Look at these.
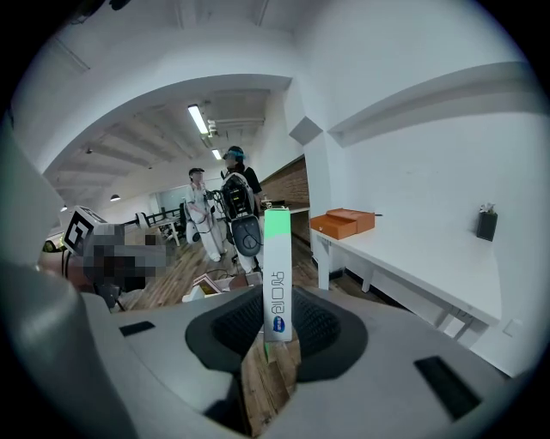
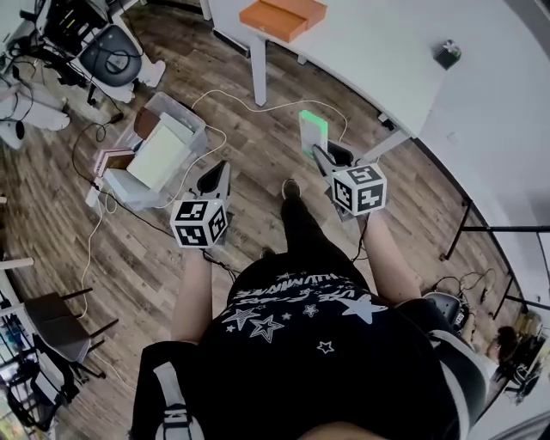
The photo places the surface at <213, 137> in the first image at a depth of 11 ft.
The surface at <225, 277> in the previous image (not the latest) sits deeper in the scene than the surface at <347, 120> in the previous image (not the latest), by 3 ft.
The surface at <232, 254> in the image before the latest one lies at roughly 8 ft from the camera.
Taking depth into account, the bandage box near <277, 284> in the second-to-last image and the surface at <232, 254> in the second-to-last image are 9 ft apart.
